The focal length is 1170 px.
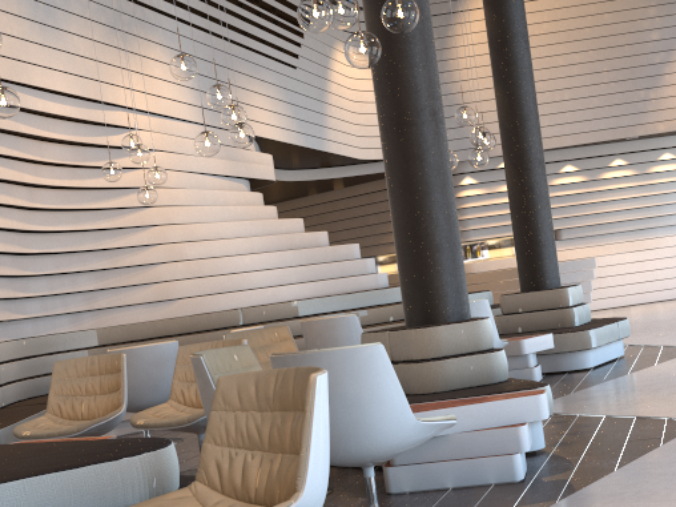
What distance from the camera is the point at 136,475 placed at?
3.70 m

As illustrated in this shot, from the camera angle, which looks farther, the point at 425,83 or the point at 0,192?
the point at 0,192

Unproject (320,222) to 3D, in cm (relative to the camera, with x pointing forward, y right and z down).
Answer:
(2152, -33, -55)

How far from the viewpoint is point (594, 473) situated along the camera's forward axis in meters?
5.27

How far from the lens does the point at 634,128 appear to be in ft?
60.7

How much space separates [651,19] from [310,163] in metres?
5.84

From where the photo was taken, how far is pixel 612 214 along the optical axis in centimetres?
1977

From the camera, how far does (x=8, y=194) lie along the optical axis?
9.37 meters

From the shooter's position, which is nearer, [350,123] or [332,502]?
[332,502]

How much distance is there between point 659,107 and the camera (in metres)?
18.5

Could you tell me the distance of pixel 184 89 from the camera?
12137 mm

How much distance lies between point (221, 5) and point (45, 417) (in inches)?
285

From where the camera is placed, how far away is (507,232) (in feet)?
64.0

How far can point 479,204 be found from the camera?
63.1ft

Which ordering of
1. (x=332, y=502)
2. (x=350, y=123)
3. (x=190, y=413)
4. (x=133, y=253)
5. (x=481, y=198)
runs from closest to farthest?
(x=332, y=502)
(x=190, y=413)
(x=133, y=253)
(x=350, y=123)
(x=481, y=198)

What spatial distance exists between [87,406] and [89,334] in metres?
3.54

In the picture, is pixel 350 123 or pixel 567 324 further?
pixel 350 123

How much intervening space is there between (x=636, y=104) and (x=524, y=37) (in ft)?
27.1

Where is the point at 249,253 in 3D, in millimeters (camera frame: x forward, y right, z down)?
(12028, -904, 4)

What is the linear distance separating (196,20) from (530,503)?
896 centimetres

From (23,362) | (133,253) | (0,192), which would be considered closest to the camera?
(0,192)

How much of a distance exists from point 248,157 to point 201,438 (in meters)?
7.08

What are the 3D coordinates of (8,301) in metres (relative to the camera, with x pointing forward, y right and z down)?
(9.98, -2.80, 0.41)
